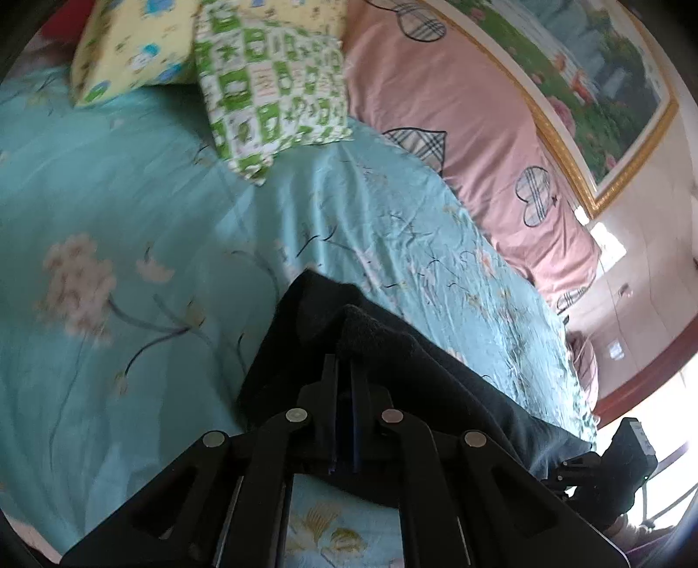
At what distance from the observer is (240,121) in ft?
0.770

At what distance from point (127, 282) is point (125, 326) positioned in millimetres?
29

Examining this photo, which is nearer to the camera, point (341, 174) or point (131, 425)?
point (131, 425)

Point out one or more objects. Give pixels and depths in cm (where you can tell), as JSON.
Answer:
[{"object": "sheet", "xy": [131, 197], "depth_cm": 15.0}, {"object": "pink quilt", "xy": [458, 131], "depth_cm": 52.6}, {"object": "pants", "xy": [393, 350]}]

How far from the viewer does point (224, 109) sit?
22.0 centimetres

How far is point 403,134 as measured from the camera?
55.8 cm

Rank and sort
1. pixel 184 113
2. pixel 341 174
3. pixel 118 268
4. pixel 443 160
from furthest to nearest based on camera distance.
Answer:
pixel 443 160 → pixel 341 174 → pixel 184 113 → pixel 118 268

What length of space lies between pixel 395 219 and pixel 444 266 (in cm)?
12.1

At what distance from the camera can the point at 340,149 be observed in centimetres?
46.3

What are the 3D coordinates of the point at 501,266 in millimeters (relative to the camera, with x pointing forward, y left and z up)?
(687, -461, 77)

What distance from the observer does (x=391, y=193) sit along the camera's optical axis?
0.479 metres

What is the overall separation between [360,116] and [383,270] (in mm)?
443

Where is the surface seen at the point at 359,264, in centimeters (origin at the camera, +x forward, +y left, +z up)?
(29.7, -1.8, 3.2)

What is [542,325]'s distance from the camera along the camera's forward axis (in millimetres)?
665

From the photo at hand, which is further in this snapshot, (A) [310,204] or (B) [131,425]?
(A) [310,204]

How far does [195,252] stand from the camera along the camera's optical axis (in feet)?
0.562

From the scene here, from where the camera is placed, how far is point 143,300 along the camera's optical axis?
127mm

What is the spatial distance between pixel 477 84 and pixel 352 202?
0.476 meters
